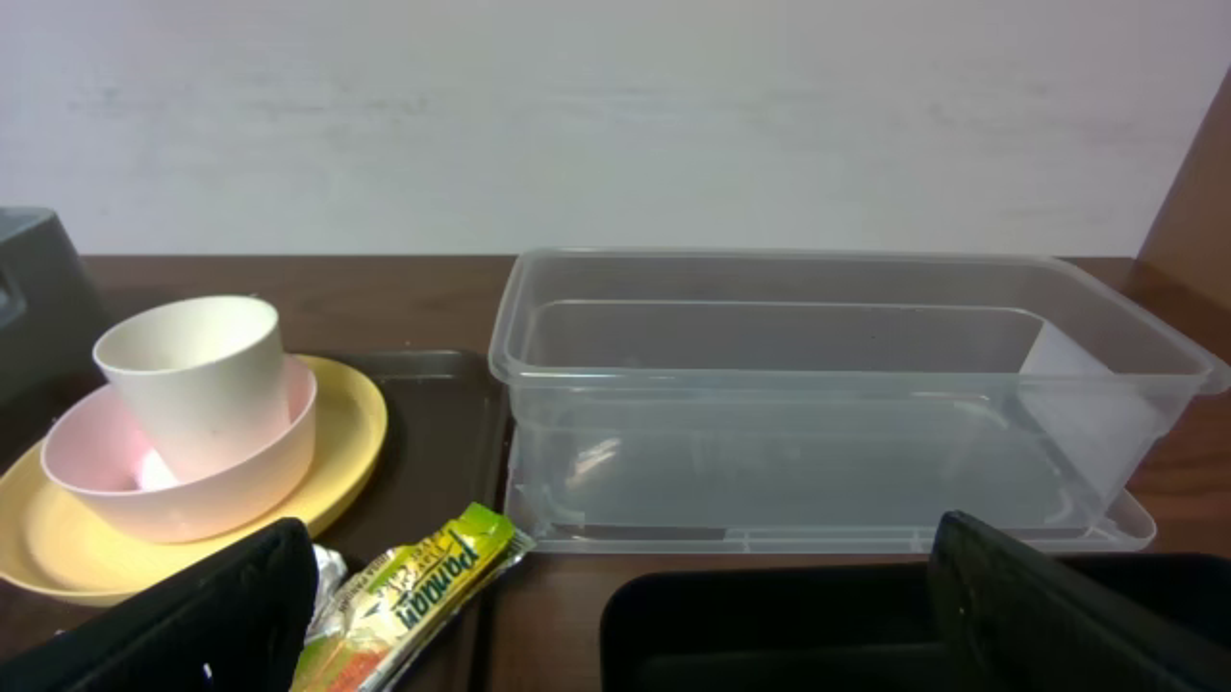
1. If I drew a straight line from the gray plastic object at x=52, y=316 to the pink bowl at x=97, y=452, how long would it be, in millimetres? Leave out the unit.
179
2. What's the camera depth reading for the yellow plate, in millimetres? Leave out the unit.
289
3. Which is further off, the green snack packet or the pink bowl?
pink bowl
